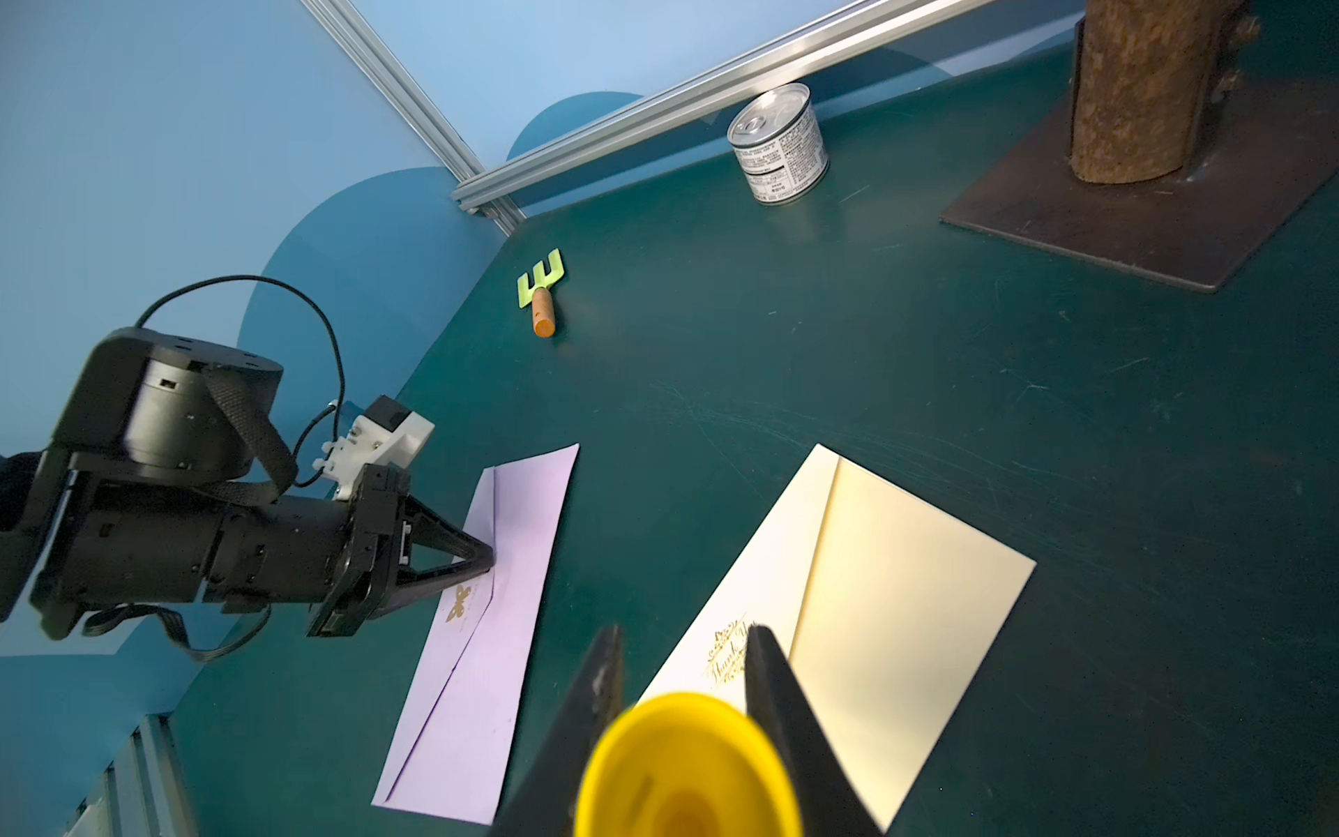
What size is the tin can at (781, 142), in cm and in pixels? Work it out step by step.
Physical size: about 10.0 cm
Edge pixels: (760, 96), (804, 192)
Size in the image = sqrt((804 - 760)^2 + (192 - 96)^2) = 106 px
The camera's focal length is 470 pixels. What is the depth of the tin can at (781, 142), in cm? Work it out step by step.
Distance from the camera = focal length * physical size / size in the image = 470 * 10.0 / 106 = 44.3 cm
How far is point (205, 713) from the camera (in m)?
0.45
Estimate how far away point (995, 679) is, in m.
0.18
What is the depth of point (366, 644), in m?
0.39
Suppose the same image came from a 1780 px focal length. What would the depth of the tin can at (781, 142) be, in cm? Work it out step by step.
Distance from the camera = focal length * physical size / size in the image = 1780 * 10.0 / 106 = 167.9 cm
